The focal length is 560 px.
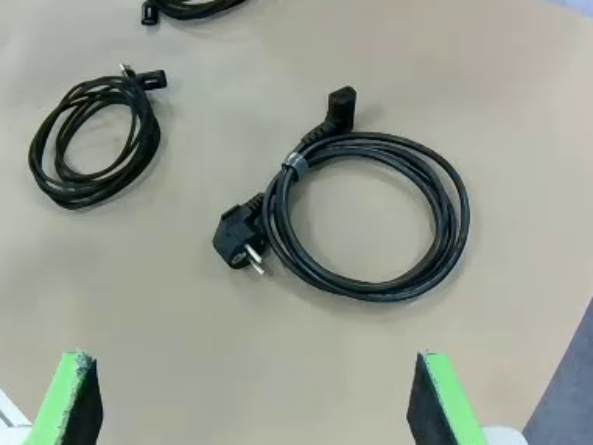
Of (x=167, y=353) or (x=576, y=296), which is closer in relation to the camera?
(x=576, y=296)

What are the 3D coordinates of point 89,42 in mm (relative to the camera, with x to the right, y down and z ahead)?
(-239, -212, 606)

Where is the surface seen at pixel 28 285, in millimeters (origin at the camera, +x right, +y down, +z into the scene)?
(-245, 59, 477)

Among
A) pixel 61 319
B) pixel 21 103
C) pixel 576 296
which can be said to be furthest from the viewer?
pixel 21 103

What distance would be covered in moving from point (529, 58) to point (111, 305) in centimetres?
43.3

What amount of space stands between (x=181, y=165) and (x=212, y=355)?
17.8cm

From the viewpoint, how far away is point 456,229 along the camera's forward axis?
422 millimetres

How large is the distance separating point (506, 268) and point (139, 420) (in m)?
0.301

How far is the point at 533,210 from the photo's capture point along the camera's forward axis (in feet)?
1.371

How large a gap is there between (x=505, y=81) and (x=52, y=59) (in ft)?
1.643

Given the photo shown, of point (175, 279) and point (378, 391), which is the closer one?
point (378, 391)

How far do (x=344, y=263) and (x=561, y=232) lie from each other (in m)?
0.172

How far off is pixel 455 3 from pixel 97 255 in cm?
42.0

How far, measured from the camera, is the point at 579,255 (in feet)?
1.293

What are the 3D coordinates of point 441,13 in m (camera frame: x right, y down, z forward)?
(0.146, -0.204, 0.519)

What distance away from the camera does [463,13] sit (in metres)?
0.514

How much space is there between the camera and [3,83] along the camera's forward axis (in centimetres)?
61.1

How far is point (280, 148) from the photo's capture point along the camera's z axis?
485 mm

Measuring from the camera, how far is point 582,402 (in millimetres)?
1111

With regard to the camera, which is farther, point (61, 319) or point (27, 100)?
point (27, 100)

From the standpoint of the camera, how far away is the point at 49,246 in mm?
490

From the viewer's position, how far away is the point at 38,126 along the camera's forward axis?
56.2cm

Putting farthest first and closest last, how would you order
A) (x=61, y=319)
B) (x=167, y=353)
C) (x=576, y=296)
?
(x=61, y=319), (x=167, y=353), (x=576, y=296)
